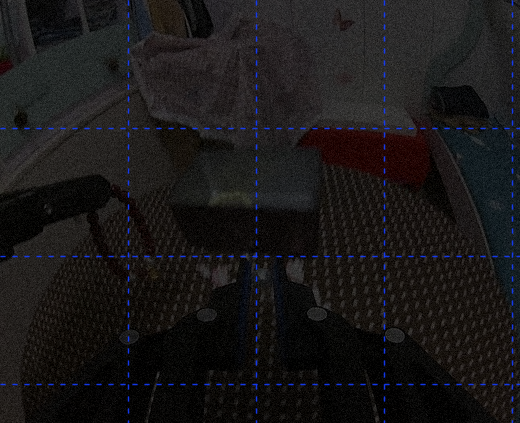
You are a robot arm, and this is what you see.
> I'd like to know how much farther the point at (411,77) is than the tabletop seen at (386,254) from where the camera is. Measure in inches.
Roughly 33.9 in.
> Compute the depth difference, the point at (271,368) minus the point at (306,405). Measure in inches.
About 1.1 in further away.
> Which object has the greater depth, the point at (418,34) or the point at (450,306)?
The point at (418,34) is the more distant one.
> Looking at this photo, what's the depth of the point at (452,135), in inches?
The depth is 35.1 in.
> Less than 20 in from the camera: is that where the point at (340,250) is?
Yes.
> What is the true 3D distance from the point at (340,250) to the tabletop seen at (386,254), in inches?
About 1.9 in, straight-line.
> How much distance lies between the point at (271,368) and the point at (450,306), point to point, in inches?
About 6.8 in.
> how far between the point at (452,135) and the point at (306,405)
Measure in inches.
Around 50.1 in, point to point.
